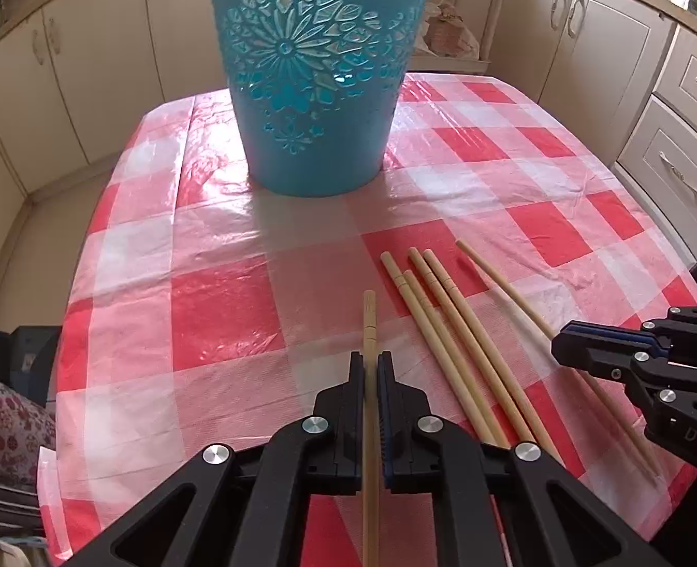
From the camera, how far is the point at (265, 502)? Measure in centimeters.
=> 5.3 centimeters.
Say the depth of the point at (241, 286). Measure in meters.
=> 0.158 meters.
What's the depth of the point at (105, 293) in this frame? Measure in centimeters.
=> 14.8 centimeters.
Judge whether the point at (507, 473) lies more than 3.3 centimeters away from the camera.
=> Yes.
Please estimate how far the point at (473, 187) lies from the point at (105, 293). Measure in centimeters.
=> 25.7 centimeters.
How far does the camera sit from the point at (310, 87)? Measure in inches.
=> 5.2 inches.
